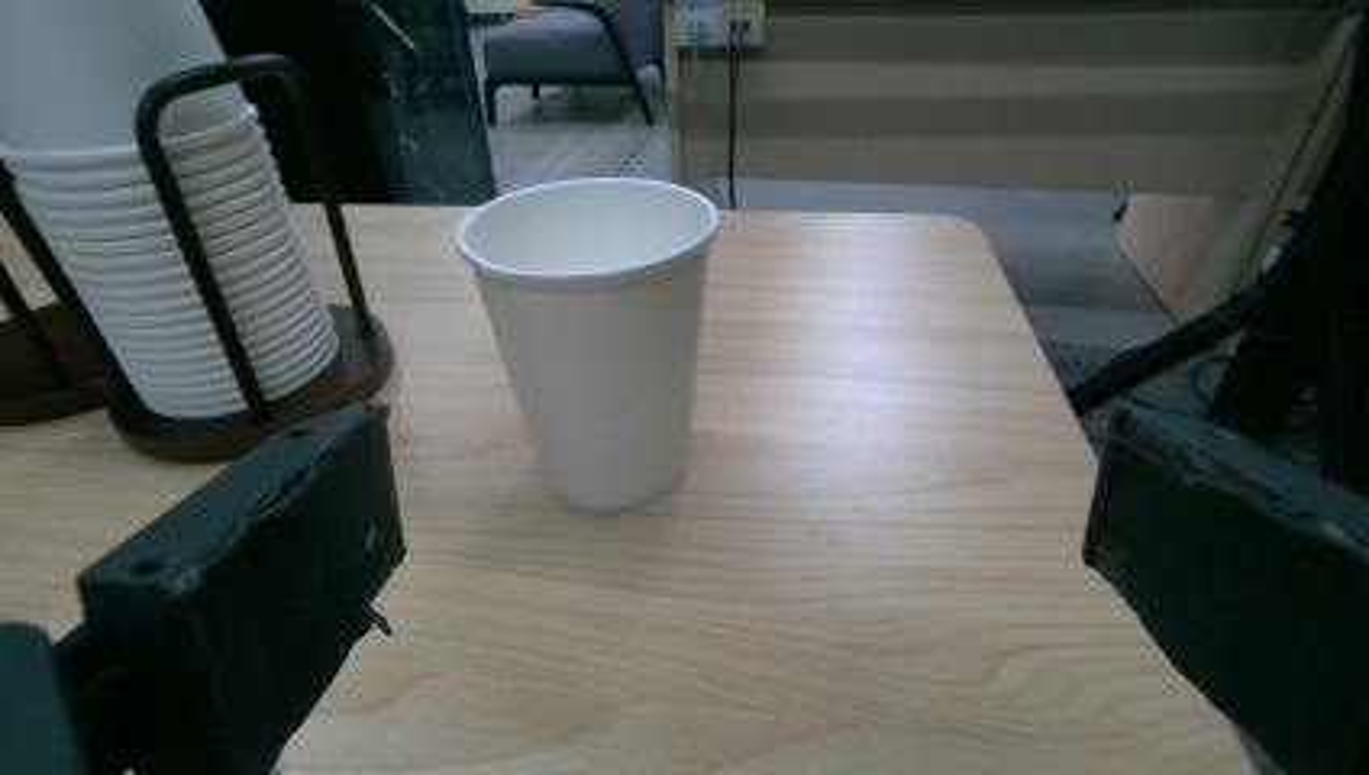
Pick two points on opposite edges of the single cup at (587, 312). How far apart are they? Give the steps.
Actual size ≈ 10.9 cm
Opposite edges: (587, 179), (587, 508)
Apparent size = 508 - 179 = 329 px
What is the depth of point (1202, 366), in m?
1.379
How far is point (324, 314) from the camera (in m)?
0.289
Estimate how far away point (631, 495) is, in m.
0.229
